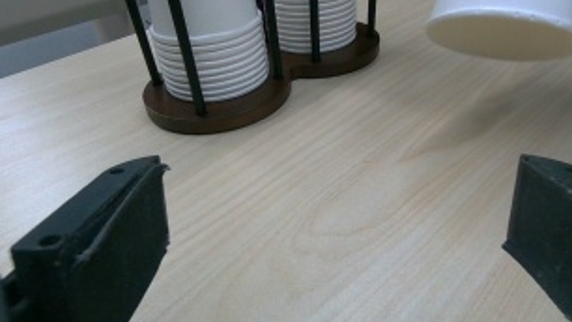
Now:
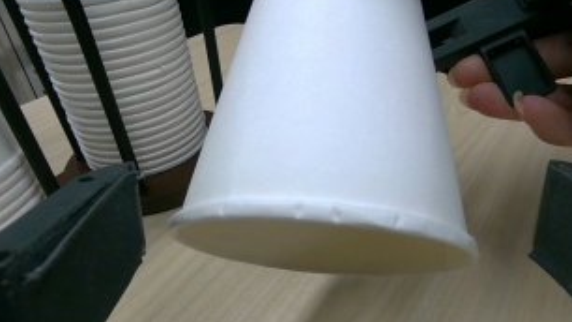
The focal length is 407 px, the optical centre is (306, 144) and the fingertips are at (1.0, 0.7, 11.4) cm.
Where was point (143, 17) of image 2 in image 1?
out of view
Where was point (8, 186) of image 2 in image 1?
[254, 35]
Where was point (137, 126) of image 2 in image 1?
[325, 12]
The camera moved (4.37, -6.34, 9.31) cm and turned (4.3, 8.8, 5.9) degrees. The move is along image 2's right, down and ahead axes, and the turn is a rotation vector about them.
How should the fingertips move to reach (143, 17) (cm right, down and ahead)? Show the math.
Match in image 1: out of view, so can't triangulate
Estimated depth ≈ 19.4 cm
Right of the camera = (x - centre x) · depth / focal length = (143 - 306) · 19.4 / 407 = -7.8 cm
Down from the camera = (y - centre y) · depth / focal length = (17 - 144) · 19.4 / 407 = -6.1 cm
Offset = (right, down, depth) - fingertips = (-7.8, -6.1, 19.4) - (1.0, 0.7, 11.4) = (-8.8, -6.8, 8.0) cm
Would closing now pinch that exact spot? no
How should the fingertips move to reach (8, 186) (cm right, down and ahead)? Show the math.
Match in image 1: (254, 35)
Lens distortion: small
Corrected for the turn = (254, 35) rotated by (-4.3, -8.8, -5.9) degrees = (180, 73)
Shift in x = 180 - 8 = 172 px
Pixels from centre = 180 - 306 = -126 px
Depth = (focal length · move right - pixels from centre · move ahead) / shift = (407 · 4.37 - (-126) · 9.31) / 172 = (1778.59 - (-1173.06)) / 172 = 2951.65 / 172 = 17.2 cm
Right of the camera ≈ -12.8 cm
Down from the camera ≈ 1.8 cm
Offset = (right, down, depth) - fingertips = (-12.8, 1.8, 17.2) - (1.0, 0.7, 11.4) = (-13.8, 1.1, 5.8) cm
Would closing now pinch that exact spot? no
